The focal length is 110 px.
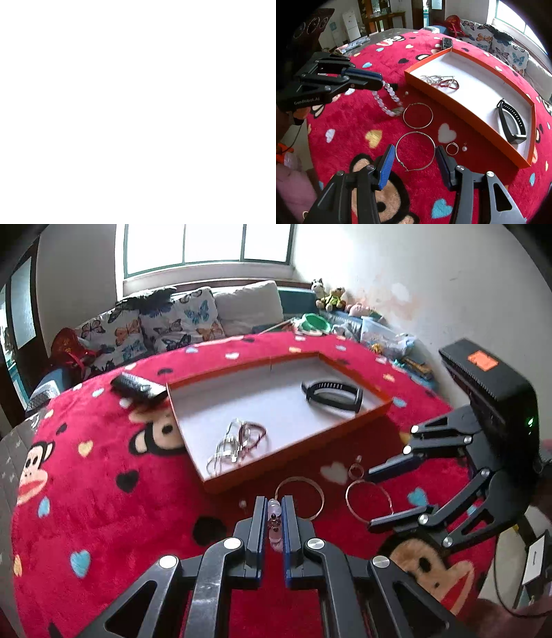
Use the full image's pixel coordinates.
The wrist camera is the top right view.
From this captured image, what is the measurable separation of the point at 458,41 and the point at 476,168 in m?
0.50

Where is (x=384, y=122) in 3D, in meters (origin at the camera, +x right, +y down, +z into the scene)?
(-0.050, 0.005, 0.172)

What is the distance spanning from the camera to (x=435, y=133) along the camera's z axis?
0.518 ft

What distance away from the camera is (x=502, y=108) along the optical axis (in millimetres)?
169

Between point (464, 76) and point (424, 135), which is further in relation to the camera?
point (464, 76)

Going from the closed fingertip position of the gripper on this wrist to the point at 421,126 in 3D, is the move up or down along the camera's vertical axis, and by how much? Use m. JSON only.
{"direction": "up", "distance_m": 0.025}

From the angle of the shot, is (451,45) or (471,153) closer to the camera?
(471,153)

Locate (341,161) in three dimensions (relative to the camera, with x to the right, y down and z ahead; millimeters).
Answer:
(-126, 74, 138)

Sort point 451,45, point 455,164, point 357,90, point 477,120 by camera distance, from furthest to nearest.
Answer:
point 451,45 > point 357,90 > point 477,120 > point 455,164

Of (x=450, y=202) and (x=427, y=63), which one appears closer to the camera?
(x=450, y=202)

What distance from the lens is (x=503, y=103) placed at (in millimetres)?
158

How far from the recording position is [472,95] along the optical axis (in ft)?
0.62

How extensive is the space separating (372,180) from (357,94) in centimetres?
20.5

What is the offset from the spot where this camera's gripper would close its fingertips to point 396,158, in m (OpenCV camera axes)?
(-0.026, 0.019, 0.013)

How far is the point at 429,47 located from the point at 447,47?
68mm

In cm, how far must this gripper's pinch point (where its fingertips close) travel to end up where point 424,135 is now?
3.2

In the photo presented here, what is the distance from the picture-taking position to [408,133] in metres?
0.16

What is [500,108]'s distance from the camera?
15.4 centimetres

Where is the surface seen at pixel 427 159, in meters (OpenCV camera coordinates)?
(0.019, 0.055, 0.139)

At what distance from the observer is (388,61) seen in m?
0.28

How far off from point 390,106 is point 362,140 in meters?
0.08

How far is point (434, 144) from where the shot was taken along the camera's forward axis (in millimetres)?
149

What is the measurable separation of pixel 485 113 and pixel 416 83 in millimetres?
142

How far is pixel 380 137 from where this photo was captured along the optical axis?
0.522 ft

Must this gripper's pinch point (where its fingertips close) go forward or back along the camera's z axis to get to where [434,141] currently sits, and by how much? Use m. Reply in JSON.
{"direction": "forward", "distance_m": 0.022}

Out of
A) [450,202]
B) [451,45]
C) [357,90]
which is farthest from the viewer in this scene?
[451,45]

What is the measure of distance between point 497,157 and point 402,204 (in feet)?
0.54
